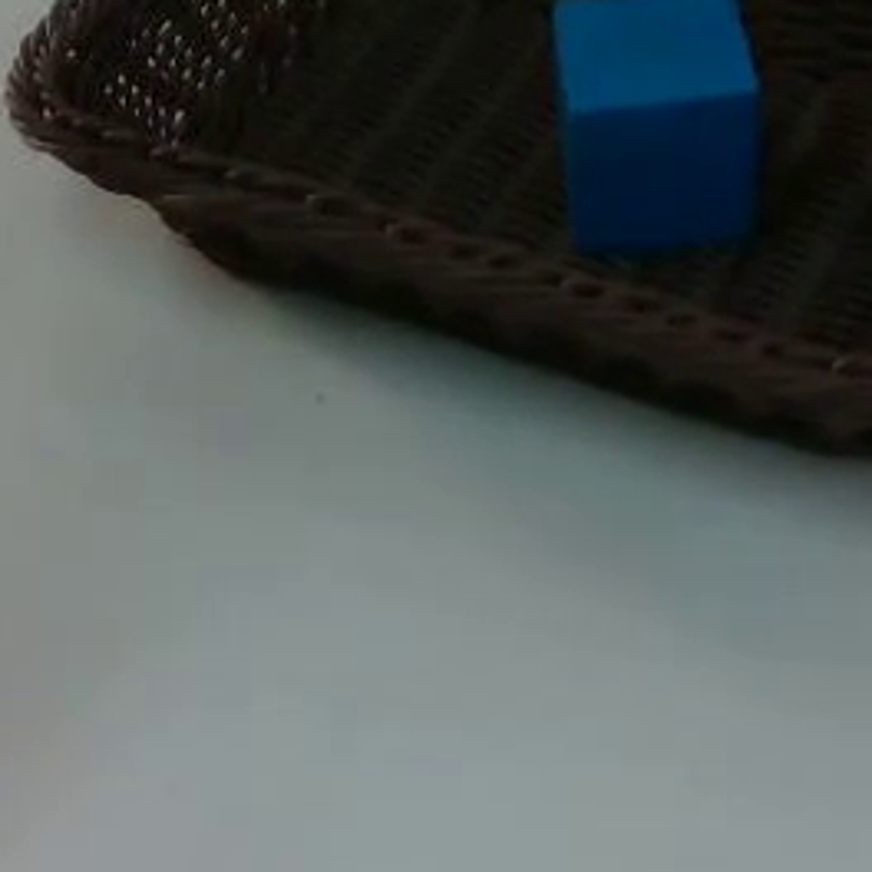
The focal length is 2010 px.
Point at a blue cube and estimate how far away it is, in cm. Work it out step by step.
Location: (655, 64)
Opposite edges: (564, 124), (762, 108)
Size in the image = √((762 - 564)² + (124 - 108)²) = 199 px
Real size ≈ 5.1 cm
Depth = focal length × real size / size in the image = 2010 × 5.1 / 199 = 51.5 cm
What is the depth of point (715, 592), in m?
0.490
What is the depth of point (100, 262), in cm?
59.5
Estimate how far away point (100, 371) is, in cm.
56.5
